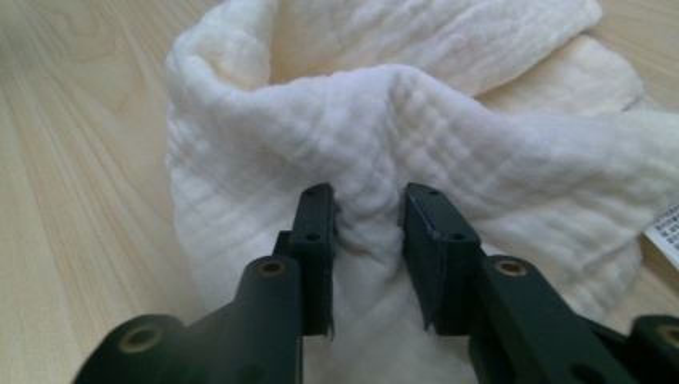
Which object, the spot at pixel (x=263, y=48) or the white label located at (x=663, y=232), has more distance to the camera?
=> the spot at pixel (x=263, y=48)
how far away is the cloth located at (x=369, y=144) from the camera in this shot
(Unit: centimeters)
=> around 10.1 centimeters
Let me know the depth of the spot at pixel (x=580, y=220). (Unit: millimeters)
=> around 90 millimeters
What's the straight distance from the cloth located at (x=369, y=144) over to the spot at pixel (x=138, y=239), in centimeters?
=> around 9.9 centimeters
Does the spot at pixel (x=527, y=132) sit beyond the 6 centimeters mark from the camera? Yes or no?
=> yes
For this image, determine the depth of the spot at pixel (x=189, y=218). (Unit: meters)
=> around 0.113 meters
